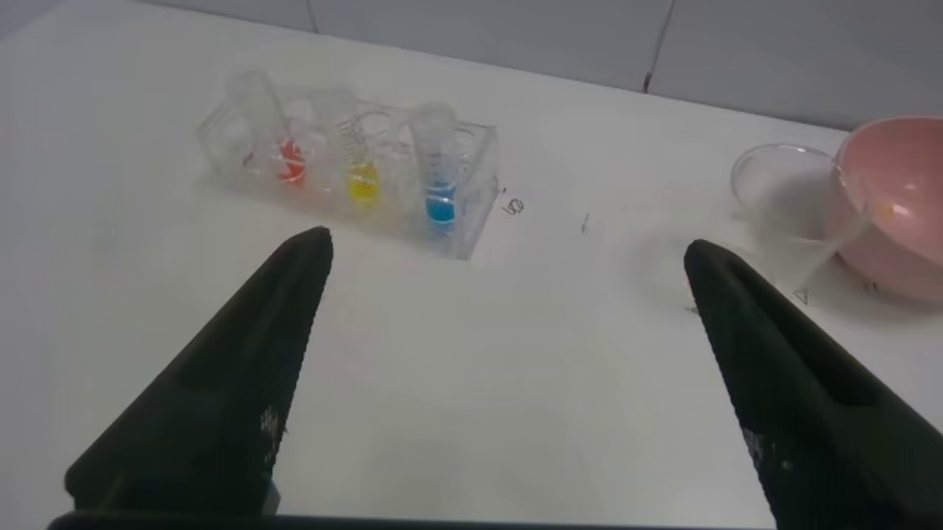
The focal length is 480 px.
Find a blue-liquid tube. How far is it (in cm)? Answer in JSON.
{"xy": [433, 122], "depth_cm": 31.9}
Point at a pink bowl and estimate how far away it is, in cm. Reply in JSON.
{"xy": [892, 152], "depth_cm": 37.3}
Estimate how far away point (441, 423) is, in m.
0.324
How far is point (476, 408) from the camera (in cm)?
32.8
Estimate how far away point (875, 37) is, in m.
0.388
